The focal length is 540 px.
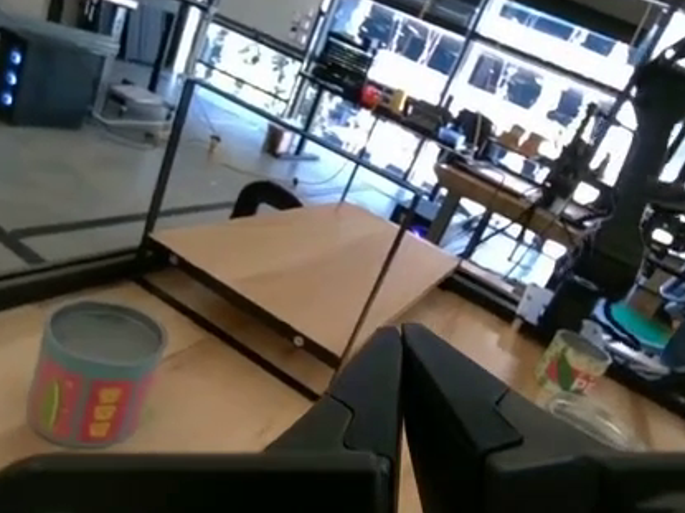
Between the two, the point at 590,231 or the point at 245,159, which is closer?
the point at 590,231

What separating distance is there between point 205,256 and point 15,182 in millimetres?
2500

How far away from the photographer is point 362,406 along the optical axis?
2.73 inches

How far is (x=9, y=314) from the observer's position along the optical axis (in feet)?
1.196

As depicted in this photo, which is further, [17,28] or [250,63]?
[250,63]

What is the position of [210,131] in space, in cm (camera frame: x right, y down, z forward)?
(-112.4, -107.0, 456.9)

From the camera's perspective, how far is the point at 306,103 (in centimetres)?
426.6

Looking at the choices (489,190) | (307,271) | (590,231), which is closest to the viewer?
(307,271)

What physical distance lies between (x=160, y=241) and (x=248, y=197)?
0.983ft

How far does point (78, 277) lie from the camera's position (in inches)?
16.48

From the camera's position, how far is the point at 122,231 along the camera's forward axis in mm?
2468

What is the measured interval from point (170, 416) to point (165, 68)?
15.011 ft

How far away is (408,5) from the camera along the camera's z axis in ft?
13.315

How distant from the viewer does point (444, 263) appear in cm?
73.0

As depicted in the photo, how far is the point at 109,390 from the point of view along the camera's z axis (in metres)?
0.280

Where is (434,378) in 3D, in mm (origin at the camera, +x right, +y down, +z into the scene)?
(14, 18, 79)

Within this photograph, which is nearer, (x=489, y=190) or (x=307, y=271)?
(x=307, y=271)

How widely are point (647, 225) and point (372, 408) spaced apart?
720 mm

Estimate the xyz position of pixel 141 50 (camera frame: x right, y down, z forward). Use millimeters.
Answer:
(-1599, -1640, 4243)

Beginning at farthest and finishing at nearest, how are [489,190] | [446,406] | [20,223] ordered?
[20,223] → [489,190] → [446,406]

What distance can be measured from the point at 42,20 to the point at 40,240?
73.25 inches

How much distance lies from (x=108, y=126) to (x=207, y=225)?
3.748 metres

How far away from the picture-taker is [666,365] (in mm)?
734
